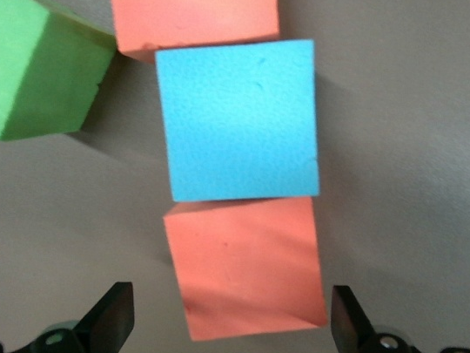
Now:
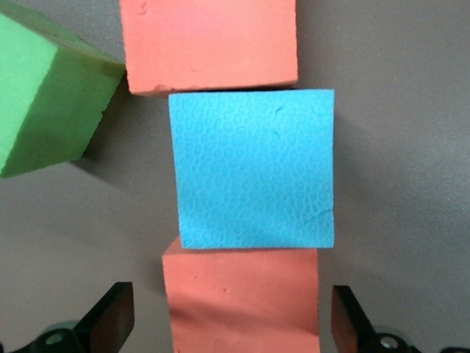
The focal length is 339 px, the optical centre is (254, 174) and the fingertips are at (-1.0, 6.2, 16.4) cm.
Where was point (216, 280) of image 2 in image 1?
[216, 235]
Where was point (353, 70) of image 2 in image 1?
[339, 33]
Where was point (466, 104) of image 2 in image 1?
[451, 63]
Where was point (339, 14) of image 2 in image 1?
out of view
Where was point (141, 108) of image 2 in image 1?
[135, 79]
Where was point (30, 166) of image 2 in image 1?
[29, 131]
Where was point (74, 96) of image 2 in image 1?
[69, 63]
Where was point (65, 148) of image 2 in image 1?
[63, 117]
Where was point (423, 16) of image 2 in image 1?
out of view
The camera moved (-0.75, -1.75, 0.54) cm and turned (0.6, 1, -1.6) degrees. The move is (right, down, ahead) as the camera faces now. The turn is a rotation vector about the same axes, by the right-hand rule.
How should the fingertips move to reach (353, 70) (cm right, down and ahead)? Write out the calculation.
Match in image 1: (339, 33)
Lens distortion: small
Without the rotation = (339, 33) rotated by (-0.6, -1, 1.6) degrees = (336, 40)
Disparity in y = 40 - 70 = -30 px
Pixels from centre = 40 - 174 = -134 px
Depth = (focal length * move down - pixels from centre * move ahead) / disparity = (339 * (-1.75) - (-134) * 0.54) / (-30) = (-593.25 - (-72.36)) / (-30) = -520.89 / (-30) = 17.4 cm
Right of the camera = (x - centre x) * depth / focal length = (353 - 254) * 17.4 / 339 = 5.1 cm
Down from the camera = (y - centre y) * depth / focal length = (70 - 174) * 17.4 / 339 = -5.3 cm
From the fingertips = (right, down, depth) - fingertips = (5.1, -5.3, 17.4) - (-1.0, 6.2, 16.4) = (6.1, -11.5, 1.0) cm
Would the fingertips close on that exact spot? no
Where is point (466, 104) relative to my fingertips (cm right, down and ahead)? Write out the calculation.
Match in image 1: (451, 63)
Lens distortion: small
Without the rotation = (451, 63) rotated by (-0.6, -1, 1.6) degrees = (445, 73)
Disparity in y = 73 - 104 = -31 px
Pixels from centre = 73 - 174 = -101 px
Depth = (focal length * move down - pixels from centre * move ahead) / disparity = (339 * (-1.75) - (-101) * 0.54) / (-31) = (-593.25 - (-54.54)) / (-31) = -538.71 / (-31) = 17.4 cm
Right of the camera ≈ 11.0 cm
Down from the camera ≈ -3.7 cm
From the fingertips = (right, down, depth) - fingertips = (11.0, -3.7, 17.4) - (-1.0, 6.2, 16.4) = (12.0, -9.9, 1.0) cm
Would the fingertips close on that exact spot? no
